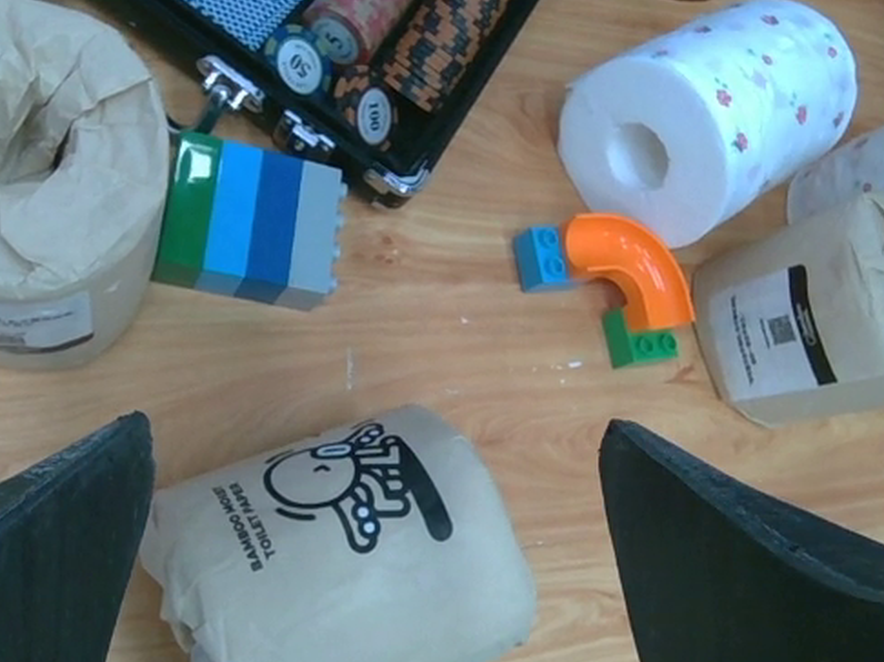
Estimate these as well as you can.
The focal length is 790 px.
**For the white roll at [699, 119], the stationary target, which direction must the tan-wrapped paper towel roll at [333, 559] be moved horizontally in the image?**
Right

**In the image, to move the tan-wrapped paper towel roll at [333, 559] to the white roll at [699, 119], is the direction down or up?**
Up

